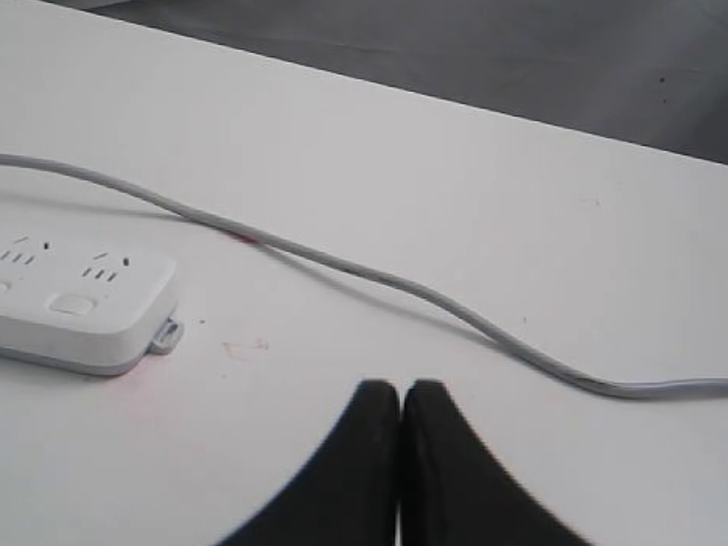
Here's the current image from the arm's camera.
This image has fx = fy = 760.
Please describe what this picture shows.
A dark two-fingered gripper is positioned over a white surface on which a white power strip and a long grey cable are lying.
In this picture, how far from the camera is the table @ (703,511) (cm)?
About 33.7 cm.
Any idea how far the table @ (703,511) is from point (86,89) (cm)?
About 53.7 cm apart.
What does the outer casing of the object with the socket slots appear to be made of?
White plastic.
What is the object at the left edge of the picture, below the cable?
It is a white power strip, only partly in view.
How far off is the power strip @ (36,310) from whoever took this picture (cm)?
Maybe 34.5 cm.
